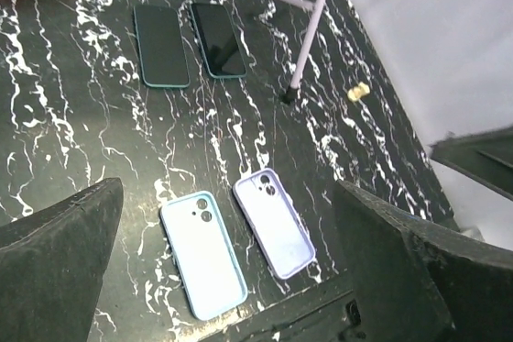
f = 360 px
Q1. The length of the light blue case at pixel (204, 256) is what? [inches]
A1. 6.0 inches.

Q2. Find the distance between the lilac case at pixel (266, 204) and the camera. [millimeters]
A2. 530 millimeters.

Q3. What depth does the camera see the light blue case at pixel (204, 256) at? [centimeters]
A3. 46.3 centimeters.

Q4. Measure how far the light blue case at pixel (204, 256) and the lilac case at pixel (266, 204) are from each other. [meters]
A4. 0.122 meters.

